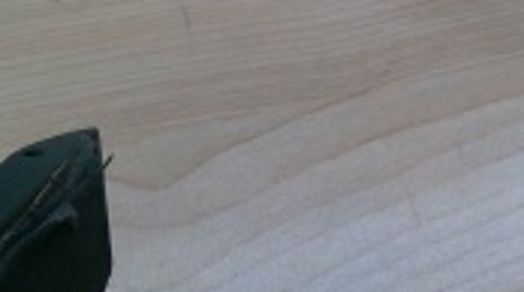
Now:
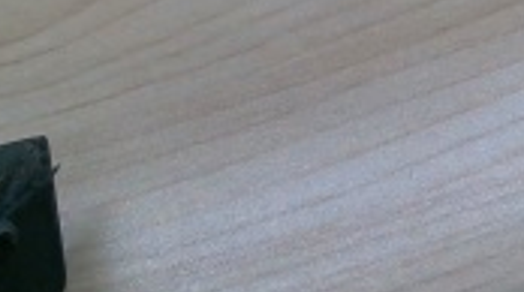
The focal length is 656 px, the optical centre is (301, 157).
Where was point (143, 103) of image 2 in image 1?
out of view
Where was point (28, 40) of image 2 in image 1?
[174, 286]
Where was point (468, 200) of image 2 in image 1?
out of view
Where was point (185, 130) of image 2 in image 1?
out of view
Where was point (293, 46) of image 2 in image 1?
out of view
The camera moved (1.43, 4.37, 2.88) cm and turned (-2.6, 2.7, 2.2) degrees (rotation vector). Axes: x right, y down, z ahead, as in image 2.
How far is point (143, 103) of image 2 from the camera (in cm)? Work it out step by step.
Same point in image 1: out of view, so can't triangulate
Depth ≈ 10.9 cm
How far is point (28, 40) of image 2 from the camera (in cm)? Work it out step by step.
Same point in image 1: (174, 286)
Lens distortion: small
Corrected for the turn = (174, 286) rotated by (2.6, -2.7, -2.2) degrees = (147, 262)
Parallax in y = 262 − 40 = 222 px
Pixels from centre = 262 − 157 = 105 px
Depth = (focal length × move down − pixels from centre × move ahead) / parallax = (656 × 4.37 − 105 × 2.88) / 222 = (2866.72 − 302.4) / 222 = 2564.32 / 222 = 11.6 cm
